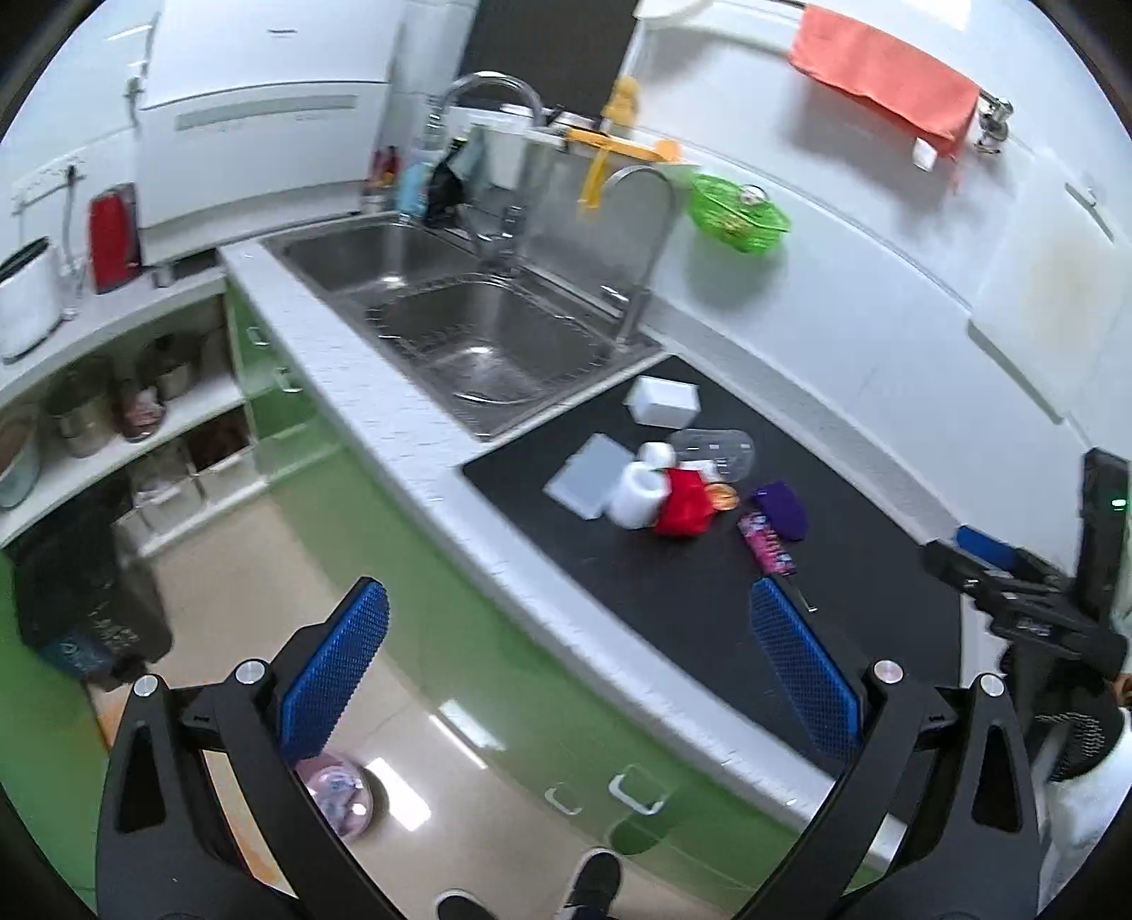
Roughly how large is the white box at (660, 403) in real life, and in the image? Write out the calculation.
Real span ≈ 8.8 cm
Endpoints: (627, 397), (699, 410)
Span in pixels = √((699 − 627)² + (410 − 397)²) = 73 px
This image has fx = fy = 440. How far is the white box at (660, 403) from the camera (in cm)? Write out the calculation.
Distance = focal length × real span ÷ span in pixels = 440 × 8.8 ÷ 73 = 53.0 cm
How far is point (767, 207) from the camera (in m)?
0.52
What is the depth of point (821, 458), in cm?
58.9
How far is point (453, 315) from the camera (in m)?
0.72
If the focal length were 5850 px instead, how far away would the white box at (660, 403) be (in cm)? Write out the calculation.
Distance = focal length × real span ÷ span in pixels = 5850 × 8.8 ÷ 73 = 705.2 cm
